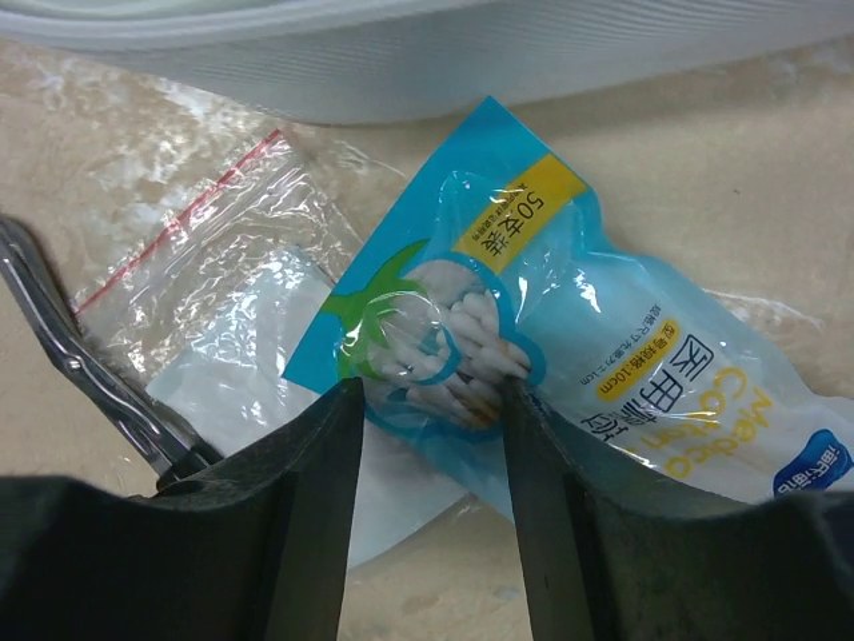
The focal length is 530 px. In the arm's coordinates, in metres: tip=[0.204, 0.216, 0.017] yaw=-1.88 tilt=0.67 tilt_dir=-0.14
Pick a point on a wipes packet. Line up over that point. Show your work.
Wipes packet: pixel (490, 277)
Where the gripper would land: (432, 391)
Gap right in the picture ≈ 0.015 m
Gap up in the picture ≈ 0.034 m
Picture right, in the arm's axes = (cos(yaw), sin(yaw)) = (cos(-1.88), sin(-1.88)) = (-0.304, -0.953)
Picture up, in the arm's axes = (-sin(yaw), cos(yaw)) = (0.953, -0.304)
Move = gap right × picture right + gap up × picture up = 0.015 × (-0.304, -0.953) + 0.034 × (0.953, -0.304) = (0.028, -0.025) m
Goal = tip + move = (0.204, 0.216) + (0.028, -0.025) = (0.232, 0.191) m
Length of the move = √(0.028² + (-0.025)²) = 0.038 m
Lined up before the move (within 0.02 m)? 0.038 ≥ 0.02, so no
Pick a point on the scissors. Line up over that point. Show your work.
Scissors: pixel (162, 434)
Where the gripper would land: (432, 391)
Gap right in the picture ≈ -0.088 m
Gap up in the picture ≈ -0.020 m
Picture right, in the arm's axes = (cos(yaw), sin(yaw)) = (cos(-1.88), sin(-1.88)) = (-0.304, -0.953)
Picture up, in the arm's axes = (-sin(yaw), cos(yaw)) = (0.953, -0.304)
Move = gap right × picture right + gap up × picture up = -0.088 × (-0.304, -0.953) + (-0.020) × (0.953, -0.304) = (0.008, 0.090) m
Goal = tip + move = (0.204, 0.216) + (0.008, 0.090) = (0.212, 0.306) m
Length of the move = √(0.008² + 0.090²) = 0.090 m
Lined up before the move (within 0.02 m)? 0.090 ≥ 0.02, so no
